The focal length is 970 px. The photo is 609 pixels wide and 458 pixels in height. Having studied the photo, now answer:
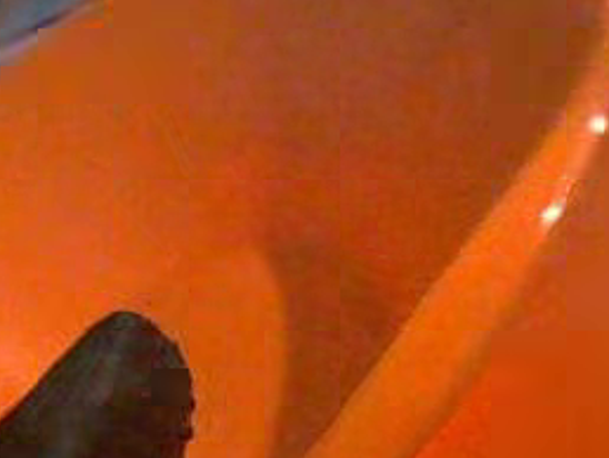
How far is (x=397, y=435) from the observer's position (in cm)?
9.5

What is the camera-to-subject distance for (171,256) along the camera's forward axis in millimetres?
222

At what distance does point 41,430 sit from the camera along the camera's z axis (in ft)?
0.25

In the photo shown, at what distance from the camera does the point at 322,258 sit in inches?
7.74

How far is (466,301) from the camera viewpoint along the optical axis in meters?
0.10

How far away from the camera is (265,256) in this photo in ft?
0.68

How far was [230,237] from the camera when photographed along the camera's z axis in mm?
215

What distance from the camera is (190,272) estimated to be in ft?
0.72
